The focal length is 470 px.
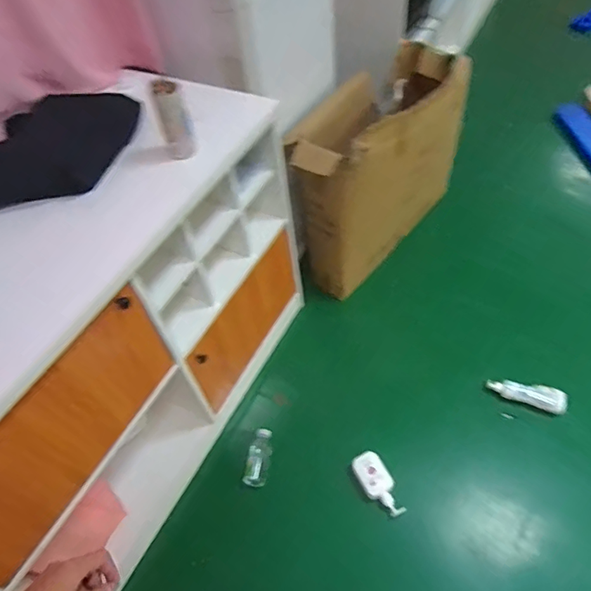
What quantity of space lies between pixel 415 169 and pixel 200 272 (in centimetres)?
93.3

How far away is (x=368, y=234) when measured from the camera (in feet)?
6.036

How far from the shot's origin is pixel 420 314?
212.5 cm

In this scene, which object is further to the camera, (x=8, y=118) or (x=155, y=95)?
(x=8, y=118)

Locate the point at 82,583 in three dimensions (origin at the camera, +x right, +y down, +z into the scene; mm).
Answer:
(-251, 340, 560)

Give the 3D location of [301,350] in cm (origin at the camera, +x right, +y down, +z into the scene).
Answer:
(2.4, 22.3, 193.0)

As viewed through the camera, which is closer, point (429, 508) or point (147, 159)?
point (147, 159)

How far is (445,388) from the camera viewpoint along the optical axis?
1844 millimetres

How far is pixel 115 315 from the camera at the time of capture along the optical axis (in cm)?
98.3

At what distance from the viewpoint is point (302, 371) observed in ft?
6.306

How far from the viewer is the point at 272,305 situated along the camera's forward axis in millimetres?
1772

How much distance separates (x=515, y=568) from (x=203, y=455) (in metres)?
1.021

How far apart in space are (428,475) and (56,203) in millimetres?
1452

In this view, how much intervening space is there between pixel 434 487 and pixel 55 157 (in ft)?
5.133

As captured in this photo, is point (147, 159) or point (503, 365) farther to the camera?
point (503, 365)

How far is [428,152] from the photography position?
5.645 ft

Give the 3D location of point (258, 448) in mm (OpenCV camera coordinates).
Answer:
(-126, 518, 1614)

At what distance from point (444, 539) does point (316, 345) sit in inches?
32.37

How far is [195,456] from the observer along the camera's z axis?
1582 millimetres

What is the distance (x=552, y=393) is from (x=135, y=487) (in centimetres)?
141.8

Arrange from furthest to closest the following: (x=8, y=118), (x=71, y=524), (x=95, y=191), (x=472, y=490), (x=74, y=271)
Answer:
(x=472, y=490)
(x=71, y=524)
(x=8, y=118)
(x=95, y=191)
(x=74, y=271)

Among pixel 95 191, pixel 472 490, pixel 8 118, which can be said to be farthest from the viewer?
pixel 472 490

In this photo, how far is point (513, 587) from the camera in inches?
54.96
